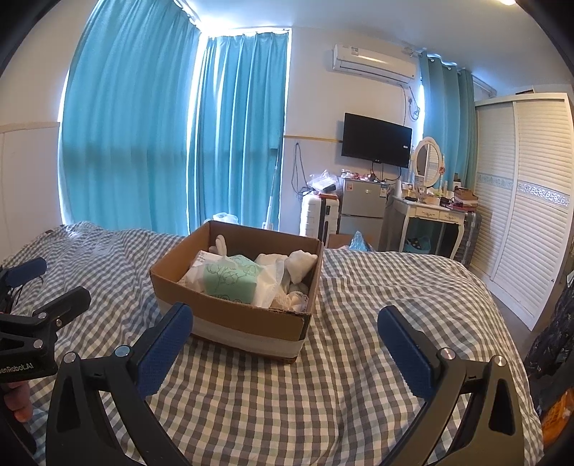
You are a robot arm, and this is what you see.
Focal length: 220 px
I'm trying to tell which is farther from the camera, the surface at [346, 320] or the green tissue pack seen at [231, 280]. The surface at [346, 320]
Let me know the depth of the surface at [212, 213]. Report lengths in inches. Roughly 85.6 inches
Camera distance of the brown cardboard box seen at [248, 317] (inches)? Roughly 9.2 inches
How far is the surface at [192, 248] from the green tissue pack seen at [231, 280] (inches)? Roughly 4.5 inches
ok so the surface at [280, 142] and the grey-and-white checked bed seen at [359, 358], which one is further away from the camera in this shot The surface at [280, 142]
